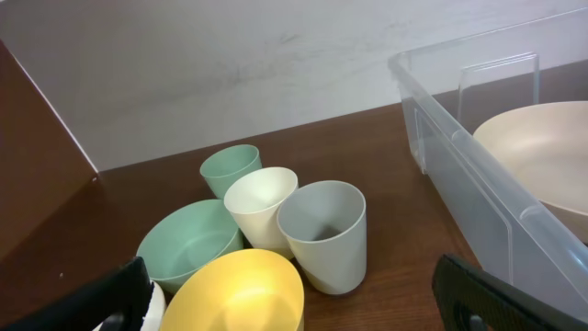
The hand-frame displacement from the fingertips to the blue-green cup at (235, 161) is 82 millimeters to the left, 103 millimeters down and 300 millimeters forward.
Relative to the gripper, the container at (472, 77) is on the right.
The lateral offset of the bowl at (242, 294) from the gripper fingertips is 51 millimeters to the left.
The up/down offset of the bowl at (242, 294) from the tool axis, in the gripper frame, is 169 millimeters down.
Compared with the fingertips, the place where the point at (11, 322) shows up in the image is lower.
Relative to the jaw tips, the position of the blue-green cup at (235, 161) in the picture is higher.
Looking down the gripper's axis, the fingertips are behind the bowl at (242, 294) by 135 millimeters.
